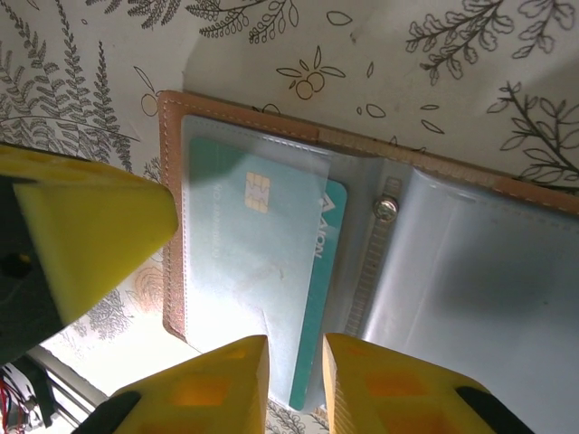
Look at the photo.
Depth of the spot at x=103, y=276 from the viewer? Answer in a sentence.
That's 90 mm.
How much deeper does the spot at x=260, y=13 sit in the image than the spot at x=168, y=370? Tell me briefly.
Estimated 22 mm.
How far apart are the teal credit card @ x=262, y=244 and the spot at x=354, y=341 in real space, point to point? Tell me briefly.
~39 mm
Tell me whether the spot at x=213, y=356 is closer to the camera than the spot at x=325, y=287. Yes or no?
Yes.
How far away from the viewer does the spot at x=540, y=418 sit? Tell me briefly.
91 mm from the camera.
